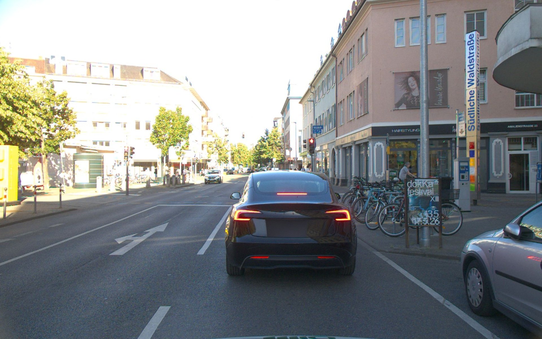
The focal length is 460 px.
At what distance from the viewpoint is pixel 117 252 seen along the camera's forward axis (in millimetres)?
8294

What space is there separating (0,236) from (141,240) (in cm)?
455

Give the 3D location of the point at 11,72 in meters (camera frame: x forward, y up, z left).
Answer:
(20.92, 4.13, 12.09)

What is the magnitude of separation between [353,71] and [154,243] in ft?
86.9

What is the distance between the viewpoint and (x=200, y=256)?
7.88 m

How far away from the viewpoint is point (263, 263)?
574cm

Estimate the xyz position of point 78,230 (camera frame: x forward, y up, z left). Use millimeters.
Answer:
(11715, -1571, 5072)

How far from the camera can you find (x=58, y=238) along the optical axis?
10.6 m

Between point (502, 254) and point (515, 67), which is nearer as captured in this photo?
point (502, 254)

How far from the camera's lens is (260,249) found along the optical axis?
5746mm

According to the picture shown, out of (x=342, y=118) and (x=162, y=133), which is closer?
(x=342, y=118)

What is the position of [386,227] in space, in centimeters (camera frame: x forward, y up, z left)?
(1125, -143, -274)

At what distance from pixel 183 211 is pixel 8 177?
8.53 meters

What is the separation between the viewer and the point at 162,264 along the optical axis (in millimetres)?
7309

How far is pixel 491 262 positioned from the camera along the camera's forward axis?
4627 millimetres

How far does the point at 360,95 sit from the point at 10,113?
20.5 metres

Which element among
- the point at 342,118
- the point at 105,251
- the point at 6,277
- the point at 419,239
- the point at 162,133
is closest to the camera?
the point at 6,277

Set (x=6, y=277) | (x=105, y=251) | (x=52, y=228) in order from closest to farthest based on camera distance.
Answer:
(x=6, y=277)
(x=105, y=251)
(x=52, y=228)

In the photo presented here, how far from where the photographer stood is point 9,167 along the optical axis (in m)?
19.1

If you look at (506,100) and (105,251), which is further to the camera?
(506,100)

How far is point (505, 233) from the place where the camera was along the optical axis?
4.49 meters

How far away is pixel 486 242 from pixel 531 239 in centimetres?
85

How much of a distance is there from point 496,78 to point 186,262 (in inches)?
368
